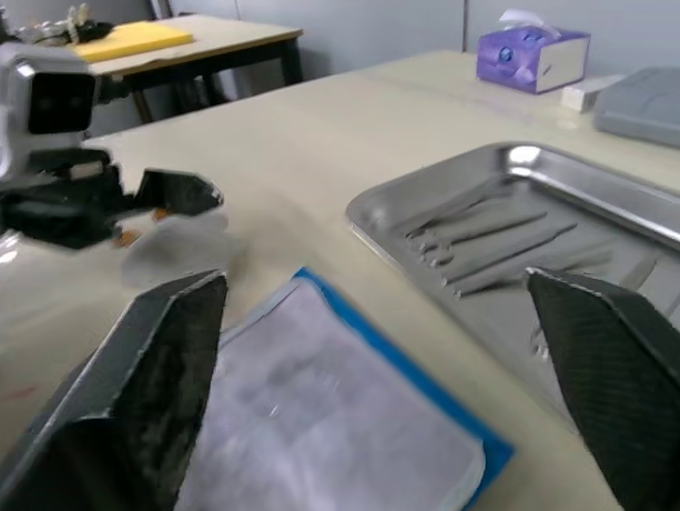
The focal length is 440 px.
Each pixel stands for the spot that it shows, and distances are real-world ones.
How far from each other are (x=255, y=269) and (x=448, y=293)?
5.72 inches

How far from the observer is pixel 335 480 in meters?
0.192

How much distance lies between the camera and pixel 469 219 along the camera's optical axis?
361 mm

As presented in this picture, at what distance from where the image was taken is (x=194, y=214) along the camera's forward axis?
29.9 centimetres

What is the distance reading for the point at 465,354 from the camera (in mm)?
245

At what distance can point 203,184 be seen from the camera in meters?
0.289

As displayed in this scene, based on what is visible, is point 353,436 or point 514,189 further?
point 514,189

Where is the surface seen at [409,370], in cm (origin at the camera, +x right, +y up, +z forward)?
(3.8, -6.3, 23.7)

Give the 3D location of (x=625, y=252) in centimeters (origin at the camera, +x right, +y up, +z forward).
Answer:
(20.2, 0.2, 30.7)

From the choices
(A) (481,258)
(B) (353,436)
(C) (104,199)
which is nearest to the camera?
(B) (353,436)

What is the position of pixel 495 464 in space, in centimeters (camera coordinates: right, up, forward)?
(6.7, -9.1, 18.8)

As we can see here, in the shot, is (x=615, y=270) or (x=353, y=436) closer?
(x=353, y=436)

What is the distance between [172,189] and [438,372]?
0.697 feet

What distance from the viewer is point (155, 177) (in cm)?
30.0

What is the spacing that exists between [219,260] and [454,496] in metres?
0.224

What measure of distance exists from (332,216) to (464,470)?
24.5 centimetres

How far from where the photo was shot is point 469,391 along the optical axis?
22.4cm

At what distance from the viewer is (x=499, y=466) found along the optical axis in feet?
0.614

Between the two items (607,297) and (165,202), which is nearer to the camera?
(607,297)

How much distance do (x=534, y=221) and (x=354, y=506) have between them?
0.862 ft

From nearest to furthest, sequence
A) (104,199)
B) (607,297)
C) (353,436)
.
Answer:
(607,297), (353,436), (104,199)

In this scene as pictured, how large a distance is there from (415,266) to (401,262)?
0.010 m

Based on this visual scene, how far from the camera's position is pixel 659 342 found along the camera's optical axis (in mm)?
65
